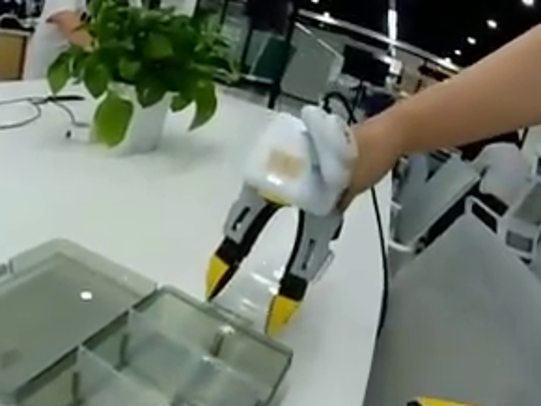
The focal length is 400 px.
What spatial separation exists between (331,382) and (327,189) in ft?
0.58

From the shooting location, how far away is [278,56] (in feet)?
6.64

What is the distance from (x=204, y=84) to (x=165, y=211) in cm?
27.1

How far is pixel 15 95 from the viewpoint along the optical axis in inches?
34.30

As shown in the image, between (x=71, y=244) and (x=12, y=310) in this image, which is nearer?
(x=12, y=310)

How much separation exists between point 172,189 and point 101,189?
0.12 m

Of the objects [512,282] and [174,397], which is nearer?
[174,397]

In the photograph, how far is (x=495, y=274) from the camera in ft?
1.19

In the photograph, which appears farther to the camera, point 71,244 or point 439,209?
point 439,209

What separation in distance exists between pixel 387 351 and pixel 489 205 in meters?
2.26

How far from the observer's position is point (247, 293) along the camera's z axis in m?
0.41

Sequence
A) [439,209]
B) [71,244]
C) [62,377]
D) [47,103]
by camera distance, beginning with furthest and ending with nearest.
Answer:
[439,209] → [47,103] → [71,244] → [62,377]

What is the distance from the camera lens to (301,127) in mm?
276

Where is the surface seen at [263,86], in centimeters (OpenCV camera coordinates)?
(-1.7, -63.2, 207.8)

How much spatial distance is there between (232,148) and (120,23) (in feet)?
1.38

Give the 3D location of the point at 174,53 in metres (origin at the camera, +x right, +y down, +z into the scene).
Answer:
(-0.152, -0.259, 0.621)

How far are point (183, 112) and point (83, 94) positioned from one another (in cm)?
32.1

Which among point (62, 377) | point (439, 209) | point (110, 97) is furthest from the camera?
point (439, 209)

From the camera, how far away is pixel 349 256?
59.7 cm

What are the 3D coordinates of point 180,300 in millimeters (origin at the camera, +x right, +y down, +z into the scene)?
(-69, 76, 291)

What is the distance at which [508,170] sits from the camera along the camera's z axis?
2.15 metres

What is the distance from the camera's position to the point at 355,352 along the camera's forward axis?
375 mm

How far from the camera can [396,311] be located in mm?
458
